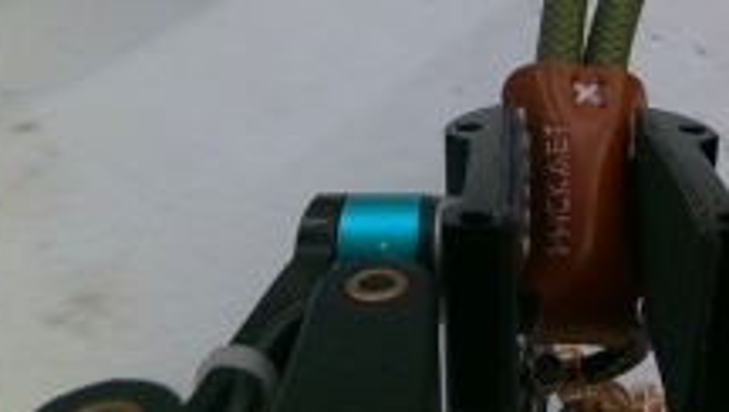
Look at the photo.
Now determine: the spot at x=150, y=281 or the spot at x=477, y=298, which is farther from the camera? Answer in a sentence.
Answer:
Of the spot at x=150, y=281 and the spot at x=477, y=298, the one sitting further away is the spot at x=150, y=281.
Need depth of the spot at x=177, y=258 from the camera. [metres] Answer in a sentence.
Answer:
The camera is separated from the spot at x=177, y=258 by 0.188 m.
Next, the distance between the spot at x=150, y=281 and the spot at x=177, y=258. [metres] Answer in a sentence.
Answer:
Going straight from the spot at x=150, y=281 to the spot at x=177, y=258 covers 0.008 m.
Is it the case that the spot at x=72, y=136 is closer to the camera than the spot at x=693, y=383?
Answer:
nope
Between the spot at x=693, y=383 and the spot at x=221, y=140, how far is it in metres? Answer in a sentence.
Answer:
From the spot at x=221, y=140 to the spot at x=693, y=383 it is 0.149 m.
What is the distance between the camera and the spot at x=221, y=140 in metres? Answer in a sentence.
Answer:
The distance from the camera to the spot at x=221, y=140 is 0.202 m.
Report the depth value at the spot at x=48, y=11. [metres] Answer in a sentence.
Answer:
By my estimate, the spot at x=48, y=11 is 0.228 m from the camera.
